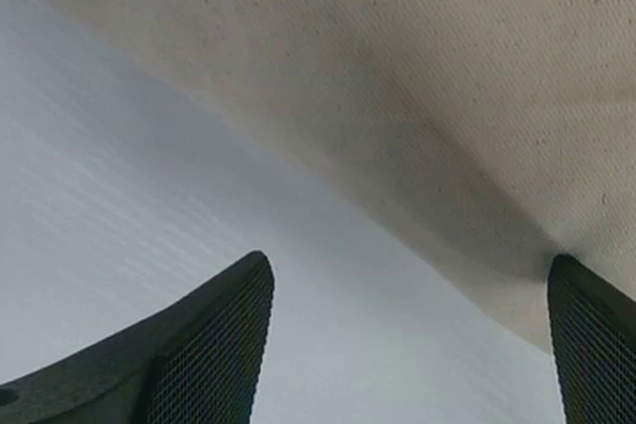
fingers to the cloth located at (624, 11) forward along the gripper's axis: 24 mm.
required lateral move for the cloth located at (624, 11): Right.
